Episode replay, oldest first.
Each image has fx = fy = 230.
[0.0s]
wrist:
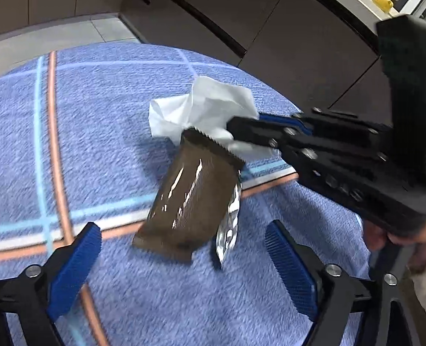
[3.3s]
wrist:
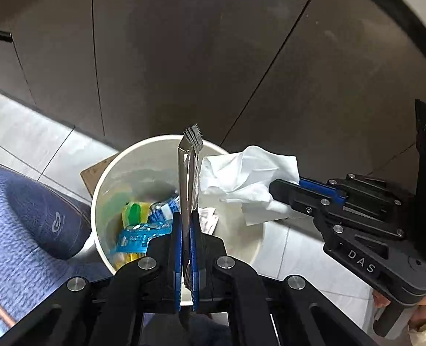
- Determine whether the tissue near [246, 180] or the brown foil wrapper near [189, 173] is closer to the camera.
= brown foil wrapper
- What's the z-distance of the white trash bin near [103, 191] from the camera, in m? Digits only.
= 0.226
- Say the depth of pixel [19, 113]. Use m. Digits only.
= 0.653
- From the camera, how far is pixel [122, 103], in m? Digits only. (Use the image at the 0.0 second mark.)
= 0.184
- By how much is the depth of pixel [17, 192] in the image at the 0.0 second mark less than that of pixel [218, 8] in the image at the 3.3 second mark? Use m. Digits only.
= 0.149
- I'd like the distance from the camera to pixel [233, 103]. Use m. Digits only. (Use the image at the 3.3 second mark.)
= 0.411
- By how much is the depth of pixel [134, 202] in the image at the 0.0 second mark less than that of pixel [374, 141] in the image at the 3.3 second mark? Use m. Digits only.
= 0.208
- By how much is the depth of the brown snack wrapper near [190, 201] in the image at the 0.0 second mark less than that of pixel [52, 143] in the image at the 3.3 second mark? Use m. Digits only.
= 0.538
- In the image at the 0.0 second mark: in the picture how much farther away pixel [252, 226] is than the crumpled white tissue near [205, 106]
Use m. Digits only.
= 0.025
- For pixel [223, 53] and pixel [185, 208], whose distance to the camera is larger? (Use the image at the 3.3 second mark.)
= pixel [223, 53]
